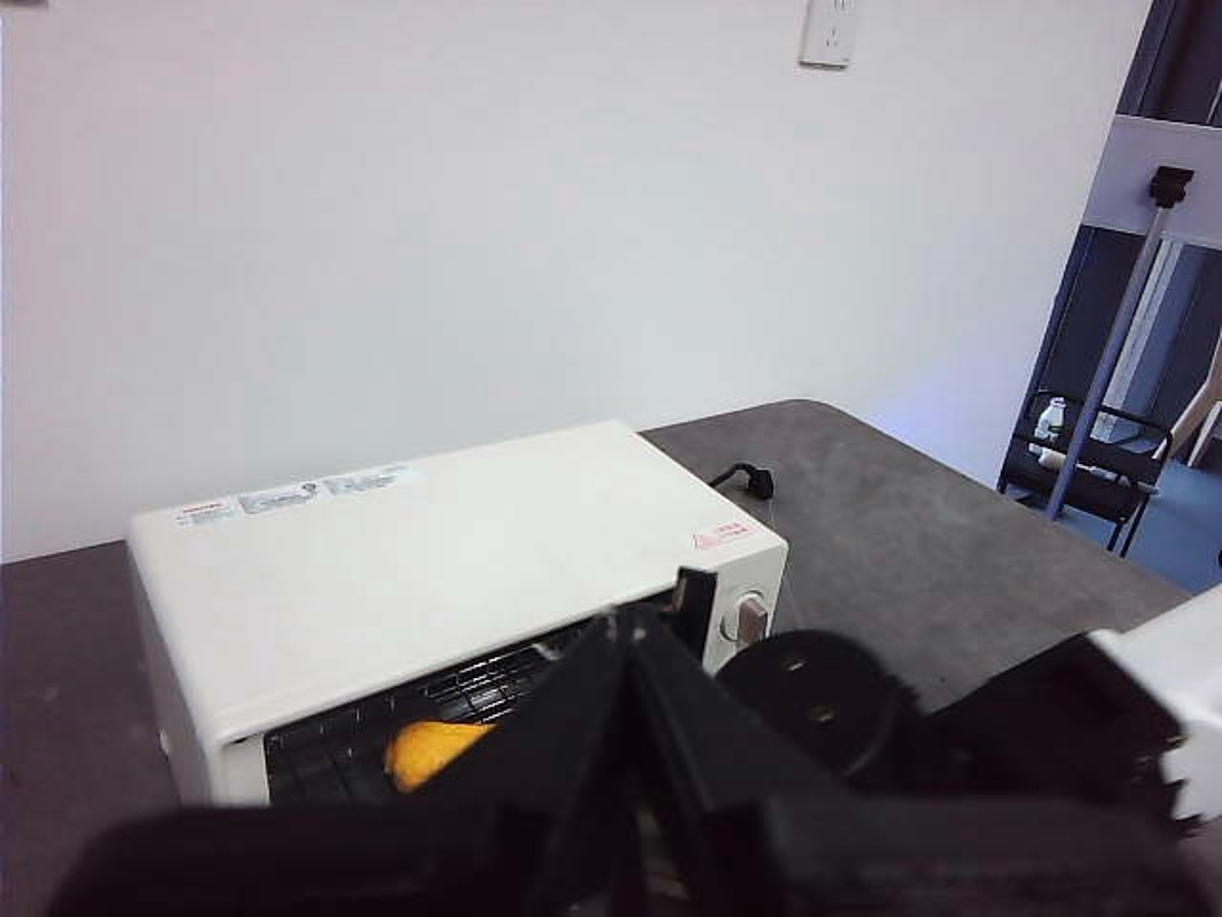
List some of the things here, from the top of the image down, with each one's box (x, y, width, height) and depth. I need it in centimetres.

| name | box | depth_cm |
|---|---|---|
| white toaster oven | [128, 422, 659, 382] | 43.5 |
| black power plug | [706, 462, 69, 39] | 101.1 |

